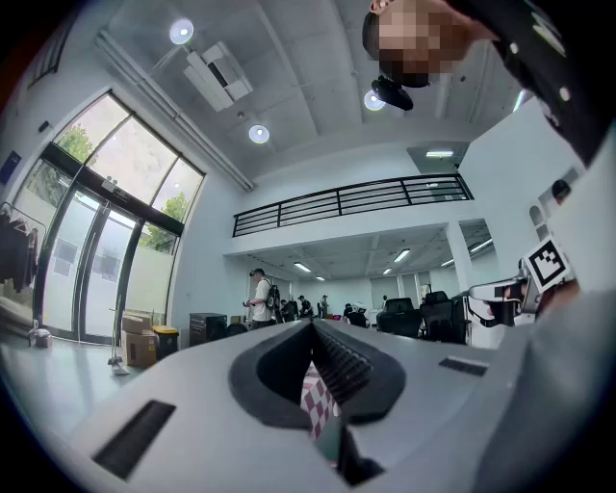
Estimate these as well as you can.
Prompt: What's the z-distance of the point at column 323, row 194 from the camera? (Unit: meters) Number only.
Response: 3.42

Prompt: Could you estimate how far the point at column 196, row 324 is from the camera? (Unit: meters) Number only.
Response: 2.09

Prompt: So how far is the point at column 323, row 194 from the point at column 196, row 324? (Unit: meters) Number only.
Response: 3.87

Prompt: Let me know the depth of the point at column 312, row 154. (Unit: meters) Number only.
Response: 3.87

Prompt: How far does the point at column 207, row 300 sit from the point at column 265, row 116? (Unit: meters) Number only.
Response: 5.27

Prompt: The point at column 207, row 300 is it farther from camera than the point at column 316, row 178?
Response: nope

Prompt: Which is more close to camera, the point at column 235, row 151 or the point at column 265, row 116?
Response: point at column 265, row 116

